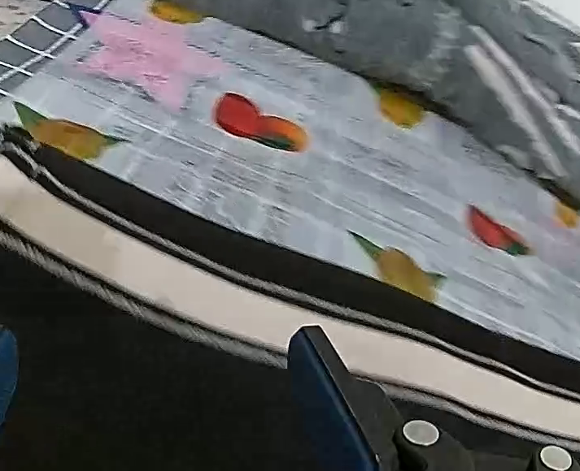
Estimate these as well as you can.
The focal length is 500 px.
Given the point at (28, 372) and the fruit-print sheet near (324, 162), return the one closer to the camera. The point at (28, 372)
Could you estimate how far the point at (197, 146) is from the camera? 13.4 inches
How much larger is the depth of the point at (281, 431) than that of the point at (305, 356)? 3.3 inches
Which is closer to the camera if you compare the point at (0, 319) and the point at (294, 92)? The point at (0, 319)
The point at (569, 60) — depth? 19.9 inches
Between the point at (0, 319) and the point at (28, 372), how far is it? 1.0 inches
